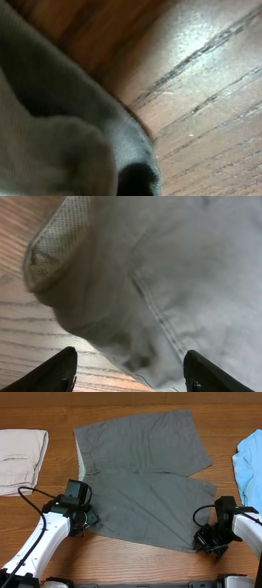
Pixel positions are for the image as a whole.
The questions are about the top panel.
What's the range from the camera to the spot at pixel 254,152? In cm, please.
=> 7.4 cm
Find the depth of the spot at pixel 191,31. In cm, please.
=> 4.9 cm
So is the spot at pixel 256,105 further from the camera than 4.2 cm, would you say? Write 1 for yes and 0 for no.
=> 1
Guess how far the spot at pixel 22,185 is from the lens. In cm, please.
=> 7.8 cm
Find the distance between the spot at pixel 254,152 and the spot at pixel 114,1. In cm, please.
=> 5.0 cm
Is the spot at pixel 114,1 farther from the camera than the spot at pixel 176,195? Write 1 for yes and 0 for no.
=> 0
